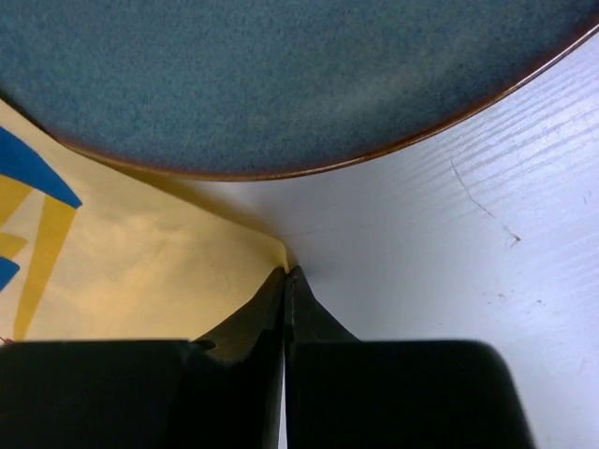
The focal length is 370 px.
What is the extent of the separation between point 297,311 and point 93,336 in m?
0.146

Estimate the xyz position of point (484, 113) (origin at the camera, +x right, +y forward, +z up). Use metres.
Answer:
(0.057, 0.114, 0.035)

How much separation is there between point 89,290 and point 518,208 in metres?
0.184

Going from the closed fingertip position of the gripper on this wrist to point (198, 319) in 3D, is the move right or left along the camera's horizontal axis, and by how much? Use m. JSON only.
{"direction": "left", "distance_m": 0.043}

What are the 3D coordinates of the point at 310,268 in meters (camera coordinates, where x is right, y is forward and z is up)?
(0.004, 0.152, -0.017)

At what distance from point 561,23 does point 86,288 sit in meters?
0.198

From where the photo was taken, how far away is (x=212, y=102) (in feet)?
0.366

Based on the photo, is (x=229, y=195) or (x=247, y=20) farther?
(x=229, y=195)

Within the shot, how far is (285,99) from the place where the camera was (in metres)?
0.108

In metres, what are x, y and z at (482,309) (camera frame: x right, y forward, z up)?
(0.076, 0.154, -0.034)

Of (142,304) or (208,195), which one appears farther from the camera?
(142,304)

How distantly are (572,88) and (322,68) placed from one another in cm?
7.4

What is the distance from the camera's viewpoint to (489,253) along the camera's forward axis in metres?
0.139

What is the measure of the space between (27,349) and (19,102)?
12.2 centimetres

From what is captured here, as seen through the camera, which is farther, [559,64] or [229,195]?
[229,195]

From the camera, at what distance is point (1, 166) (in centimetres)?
13.3

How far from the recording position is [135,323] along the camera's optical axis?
17.9 cm

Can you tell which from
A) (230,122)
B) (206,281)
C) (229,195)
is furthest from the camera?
(206,281)

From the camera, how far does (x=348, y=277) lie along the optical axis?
0.152 metres

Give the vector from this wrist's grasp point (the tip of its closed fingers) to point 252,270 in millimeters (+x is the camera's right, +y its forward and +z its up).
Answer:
(-15, 6, 1)

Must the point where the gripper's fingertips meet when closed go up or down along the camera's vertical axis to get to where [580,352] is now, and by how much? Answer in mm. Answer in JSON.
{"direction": "down", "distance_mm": 36}

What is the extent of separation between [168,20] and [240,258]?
8.8cm

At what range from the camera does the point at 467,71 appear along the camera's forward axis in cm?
9.6

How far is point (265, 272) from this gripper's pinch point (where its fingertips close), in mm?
11

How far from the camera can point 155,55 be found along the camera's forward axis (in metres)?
0.108

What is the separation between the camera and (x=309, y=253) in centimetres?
14.8

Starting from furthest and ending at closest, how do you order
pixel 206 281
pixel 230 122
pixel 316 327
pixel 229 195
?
pixel 206 281 > pixel 229 195 > pixel 230 122 > pixel 316 327
